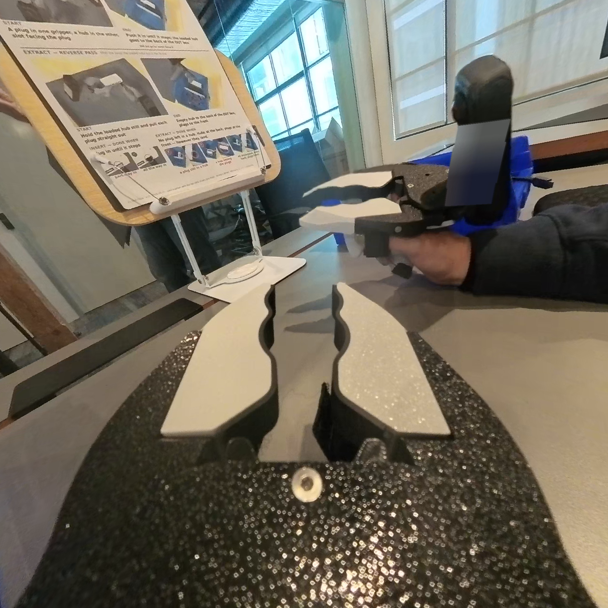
- I need the depth offset of the surface at (297,204) relative to the surface at (566,485), please. Answer in a sentence.
- The surface at (297,204) is 1196mm farther back.
- How far from the camera would you say the surface at (288,353) is? Tell me briefly.
- About 266mm from the camera.
- How far back from the lens is the surface at (402,76)? Answer in a sentence.
- Its depth is about 3494mm.
- closest to cam between the surface at (314,194) and the surface at (3,116)? Answer in a sentence.
- The surface at (314,194) is closest.
- How far is the surface at (21,451) from the surface at (288,353)? Tell me briefly.
- About 266mm apart.
- Tell me the distance between the camera and the surface at (21,451). Answer in a sentence.
- It's about 244mm away.
